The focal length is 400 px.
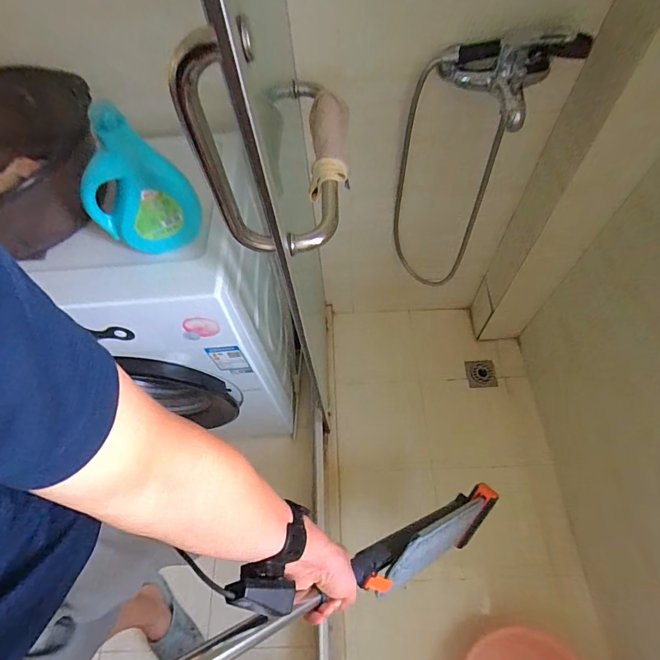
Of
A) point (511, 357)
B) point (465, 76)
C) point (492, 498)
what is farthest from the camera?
point (511, 357)

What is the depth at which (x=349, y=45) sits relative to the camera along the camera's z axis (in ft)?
3.05

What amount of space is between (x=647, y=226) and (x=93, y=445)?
3.640 ft

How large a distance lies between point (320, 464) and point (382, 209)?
799mm

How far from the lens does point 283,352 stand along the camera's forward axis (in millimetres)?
1194

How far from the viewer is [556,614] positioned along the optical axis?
1.04 metres

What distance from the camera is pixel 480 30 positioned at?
797 millimetres

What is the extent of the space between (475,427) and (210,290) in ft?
3.50

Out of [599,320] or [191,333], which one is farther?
[599,320]

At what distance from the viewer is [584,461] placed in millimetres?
1195

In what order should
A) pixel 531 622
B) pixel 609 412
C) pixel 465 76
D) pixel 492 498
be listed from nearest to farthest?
pixel 465 76 → pixel 492 498 → pixel 531 622 → pixel 609 412

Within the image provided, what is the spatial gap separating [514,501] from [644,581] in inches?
13.07

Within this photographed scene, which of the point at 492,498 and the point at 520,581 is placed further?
the point at 520,581

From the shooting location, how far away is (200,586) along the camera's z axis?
113.5 centimetres

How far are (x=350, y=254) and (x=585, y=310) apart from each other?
713mm

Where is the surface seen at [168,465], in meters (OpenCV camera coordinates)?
(-0.114, 0.096, 0.284)

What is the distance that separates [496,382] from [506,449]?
225 millimetres

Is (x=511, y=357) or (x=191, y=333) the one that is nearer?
(x=191, y=333)

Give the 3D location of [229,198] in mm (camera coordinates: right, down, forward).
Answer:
(-117, -153, 466)

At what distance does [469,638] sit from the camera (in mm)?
1040

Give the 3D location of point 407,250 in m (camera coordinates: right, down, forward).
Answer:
(0.243, -0.250, 1.255)

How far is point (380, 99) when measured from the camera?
2.549ft

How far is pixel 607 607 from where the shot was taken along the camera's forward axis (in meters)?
1.01
